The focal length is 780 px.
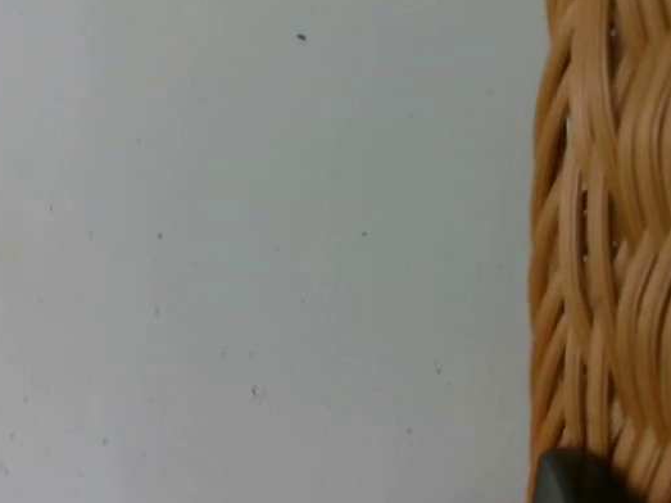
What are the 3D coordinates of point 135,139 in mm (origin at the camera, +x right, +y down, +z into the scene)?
(-43, -24, 169)

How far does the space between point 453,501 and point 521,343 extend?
0.045 metres

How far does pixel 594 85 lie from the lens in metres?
0.115

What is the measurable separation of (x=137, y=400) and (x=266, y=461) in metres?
0.034

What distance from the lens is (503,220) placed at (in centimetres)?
20.0

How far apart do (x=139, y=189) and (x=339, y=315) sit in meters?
0.055

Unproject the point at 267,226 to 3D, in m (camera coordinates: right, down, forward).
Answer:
(-0.016, -0.006, 0.180)

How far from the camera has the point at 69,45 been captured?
16.3cm

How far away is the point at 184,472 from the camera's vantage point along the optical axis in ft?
0.587

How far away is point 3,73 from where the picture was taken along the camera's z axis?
0.521ft

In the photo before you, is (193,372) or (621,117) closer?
(621,117)

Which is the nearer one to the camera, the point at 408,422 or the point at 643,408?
the point at 643,408

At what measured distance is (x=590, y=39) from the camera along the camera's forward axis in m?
0.116

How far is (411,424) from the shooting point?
0.197 metres

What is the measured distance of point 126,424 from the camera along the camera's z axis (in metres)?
0.173

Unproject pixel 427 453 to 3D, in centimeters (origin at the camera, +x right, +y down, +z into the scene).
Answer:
(2.4, 5.2, 20.0)

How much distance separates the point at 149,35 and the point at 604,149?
10.0cm

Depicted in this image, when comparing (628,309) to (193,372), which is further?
(193,372)

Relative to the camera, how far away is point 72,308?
167 millimetres

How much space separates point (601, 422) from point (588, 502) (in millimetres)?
24
